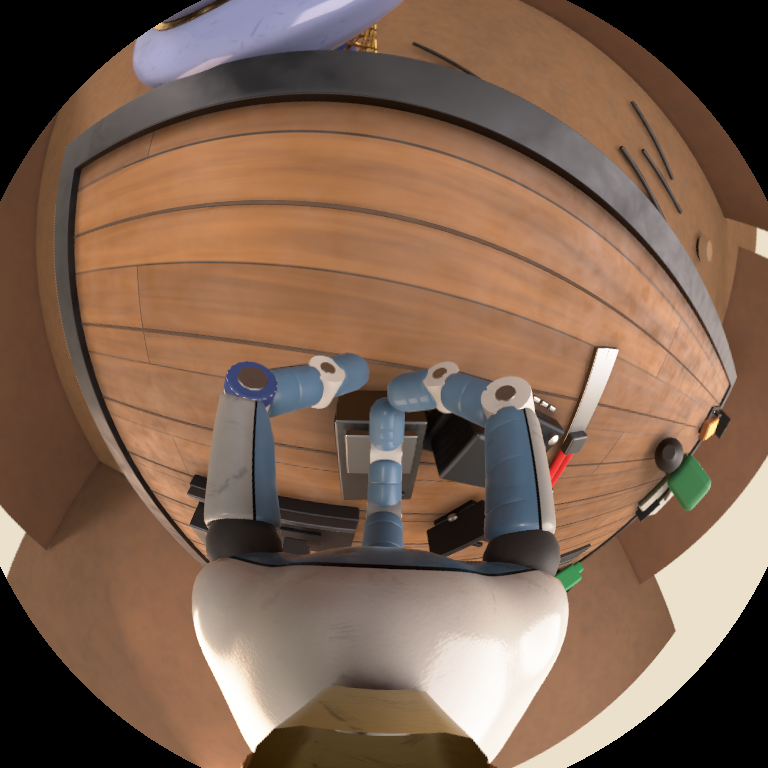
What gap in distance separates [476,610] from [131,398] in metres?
0.440

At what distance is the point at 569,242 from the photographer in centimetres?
17.5

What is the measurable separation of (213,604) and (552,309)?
0.295 meters

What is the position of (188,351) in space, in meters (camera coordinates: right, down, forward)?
(-0.210, -0.035, 0.217)

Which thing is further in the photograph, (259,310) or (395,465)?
(259,310)

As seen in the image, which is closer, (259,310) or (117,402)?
(259,310)

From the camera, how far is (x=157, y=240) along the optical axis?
0.152 m

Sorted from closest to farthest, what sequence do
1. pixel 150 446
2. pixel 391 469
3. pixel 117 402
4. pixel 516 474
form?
pixel 516 474
pixel 391 469
pixel 117 402
pixel 150 446

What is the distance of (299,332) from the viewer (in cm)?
21.7

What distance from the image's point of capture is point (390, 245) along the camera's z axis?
7.19 inches

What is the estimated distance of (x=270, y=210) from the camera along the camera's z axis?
6.27 inches

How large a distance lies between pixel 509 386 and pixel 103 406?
1.759ft

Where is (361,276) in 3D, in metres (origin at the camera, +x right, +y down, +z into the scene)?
(-0.018, -0.087, 0.195)

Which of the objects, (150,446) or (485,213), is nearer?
(485,213)

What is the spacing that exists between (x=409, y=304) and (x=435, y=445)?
13.3 centimetres

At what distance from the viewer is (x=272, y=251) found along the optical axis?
0.584 feet

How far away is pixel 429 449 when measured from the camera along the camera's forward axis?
0.261 metres

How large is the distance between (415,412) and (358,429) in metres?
0.052

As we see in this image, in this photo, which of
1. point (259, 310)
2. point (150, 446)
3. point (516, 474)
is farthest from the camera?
point (150, 446)

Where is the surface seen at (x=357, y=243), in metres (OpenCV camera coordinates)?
(-0.021, -0.111, 0.181)

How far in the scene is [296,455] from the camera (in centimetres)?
29.8

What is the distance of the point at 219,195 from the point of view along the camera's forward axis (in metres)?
0.144

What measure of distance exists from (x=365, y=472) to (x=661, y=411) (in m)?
0.623
